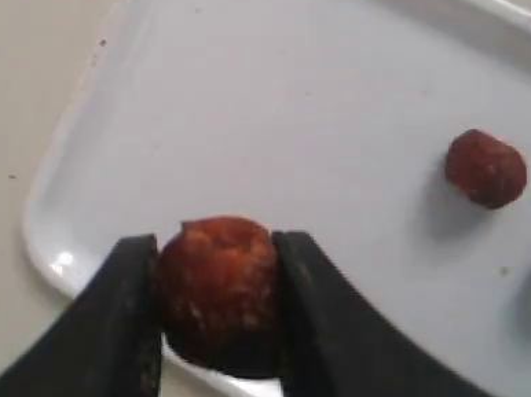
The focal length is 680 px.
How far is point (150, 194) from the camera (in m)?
0.293
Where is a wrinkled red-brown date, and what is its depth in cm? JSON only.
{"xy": [220, 265], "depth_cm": 10.1}
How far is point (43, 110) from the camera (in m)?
0.303
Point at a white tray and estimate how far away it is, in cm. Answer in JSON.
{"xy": [290, 72], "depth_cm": 27.2}
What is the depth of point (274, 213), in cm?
28.0
